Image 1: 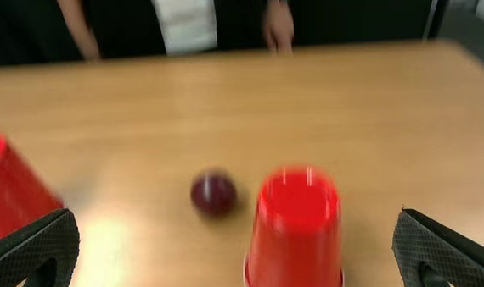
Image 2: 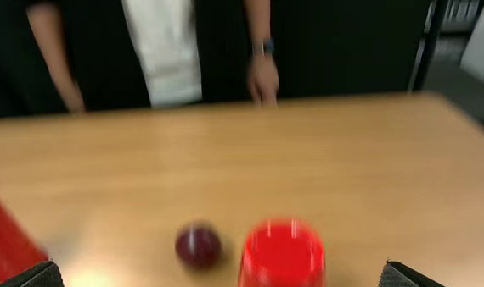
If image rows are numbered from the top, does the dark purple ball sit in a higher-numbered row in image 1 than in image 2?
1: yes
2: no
2: no
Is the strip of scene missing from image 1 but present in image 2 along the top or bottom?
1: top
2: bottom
1: top
